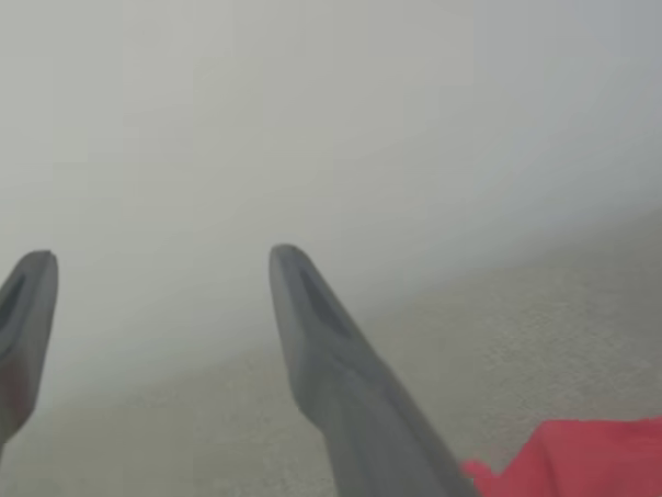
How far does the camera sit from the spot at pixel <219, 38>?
Approximately 0.47 m
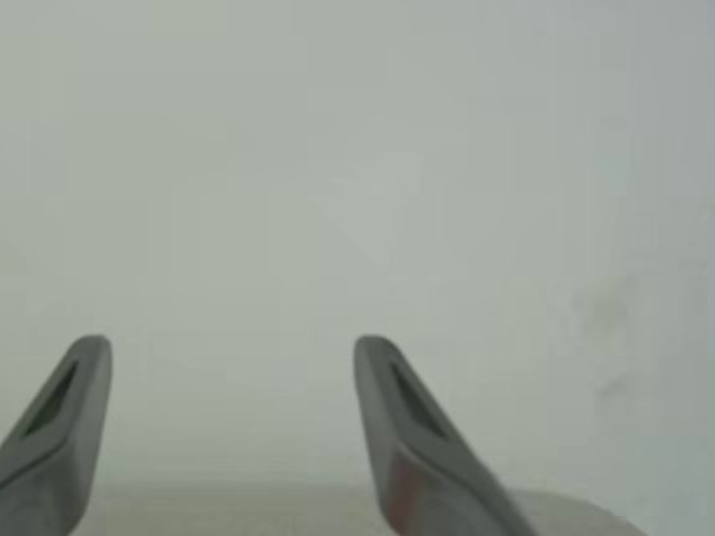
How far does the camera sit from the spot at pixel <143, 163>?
Approximately 0.54 m
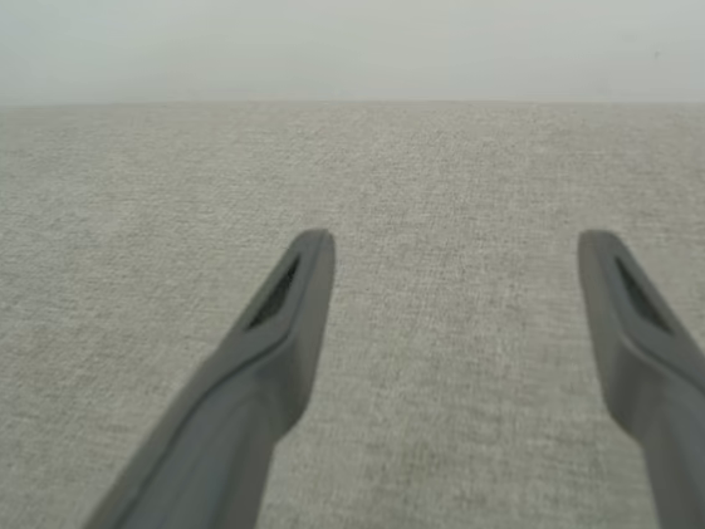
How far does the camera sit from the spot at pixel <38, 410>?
Approximately 0.18 m
